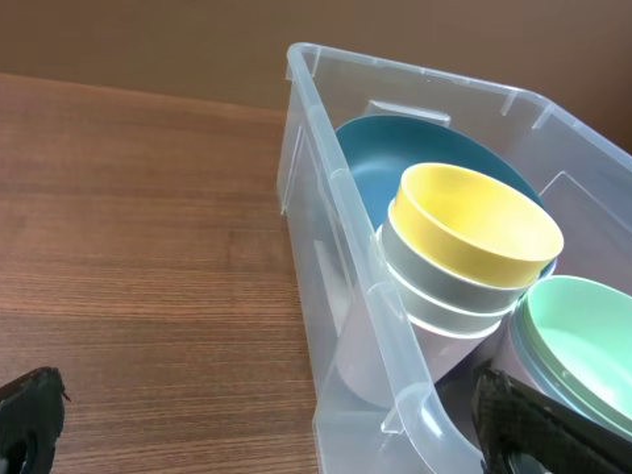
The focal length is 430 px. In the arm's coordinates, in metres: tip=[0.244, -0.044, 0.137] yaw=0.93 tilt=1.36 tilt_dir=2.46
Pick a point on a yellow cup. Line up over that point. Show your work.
Yellow cup: at (470, 223)
Going straight down, the gripper lands: below the image
Offset right in the image ≈ 0.115 m
Offset up in the image ≈ 0.130 m
Image right, in the arm's axes = (cos(yaw), sin(yaw)) = (cos(0.93), sin(0.93)) = (0.598, 0.802)
Image up, in the arm's axes = (-sin(yaw), cos(yaw)) = (-0.802, 0.598)
Move = offset right × image right + offset up × image up = 0.115 × (0.598, 0.802) + 0.130 × (-0.802, 0.598) = (-0.035, 0.170) m
New position = tip + move = (0.244, -0.044) + (-0.035, 0.170) = (0.209, 0.126) m
Distance to move = √((-0.035)² + 0.170²) = 0.174 m
Lined up already (within 0.02 m)? 0.174 ≥ 0.02, so no
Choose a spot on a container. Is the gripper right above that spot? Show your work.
Container: at (616, 208)
Going straight down, the gripper lands: below the image
Offset right in the image ≈ 0.293 m
Offset up in the image ≈ 0.228 m
Image right, in the arm's axes = (cos(yaw), sin(yaw)) = (cos(0.93), sin(0.93)) = (0.598, 0.802)
Image up, in the arm's axes = (-sin(yaw), cos(yaw)) = (-0.802, 0.598)
Move = offset right × image right + offset up × image up = 0.293 × (0.598, 0.802) + 0.228 × (-0.802, 0.598) = (-0.008, 0.371) m
New position = tip + move = (0.244, -0.044) + (-0.008, 0.371) = (0.236, 0.327) m
Distance to move = √((-0.008)² + 0.371²) = 0.371 m
Lined up (within 0.02 m)? 0.371 ≥ 0.02, so no
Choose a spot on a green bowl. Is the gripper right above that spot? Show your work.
Green bowl: at (614, 349)
Going straight down, the gripper lands: below the image
Offset right in the image ≈ 0.262 m
Offset up in the image ≈ 0.127 m
Image right, in the arm's axes = (cos(yaw), sin(yaw)) = (cos(0.93), sin(0.93)) = (0.598, 0.802)
Image up, in the arm's axes = (-sin(yaw), cos(yaw)) = (-0.802, 0.598)
Move = offset right × image right + offset up × image up = 0.262 × (0.598, 0.802) + 0.127 × (-0.802, 0.598) = (0.055, 0.286) m
New position = tip + move = (0.244, -0.044) + (0.055, 0.286) = (0.299, 0.242) m
Distance to move = √(0.055² + 0.286²) = 0.291 m
Lined up (within 0.02 m)? 0.291 ≥ 0.02, so no
